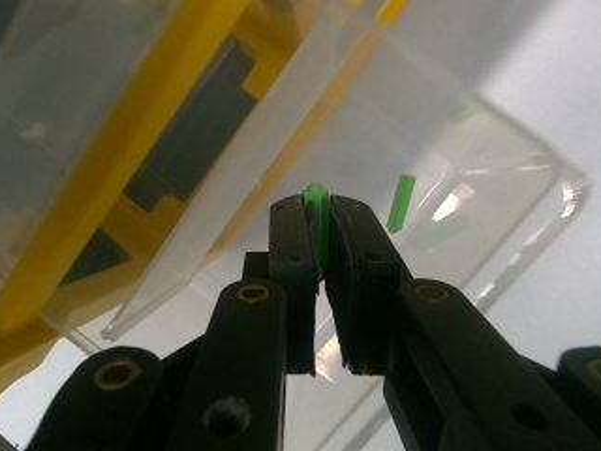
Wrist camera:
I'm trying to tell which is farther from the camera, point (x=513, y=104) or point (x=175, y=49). point (x=513, y=104)
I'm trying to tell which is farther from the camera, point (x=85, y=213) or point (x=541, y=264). point (x=541, y=264)
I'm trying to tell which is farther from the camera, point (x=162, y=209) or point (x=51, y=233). point (x=162, y=209)
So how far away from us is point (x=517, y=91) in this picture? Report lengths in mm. 285 mm
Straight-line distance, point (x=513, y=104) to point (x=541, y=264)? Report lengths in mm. 113 mm
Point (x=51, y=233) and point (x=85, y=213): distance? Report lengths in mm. 10 mm
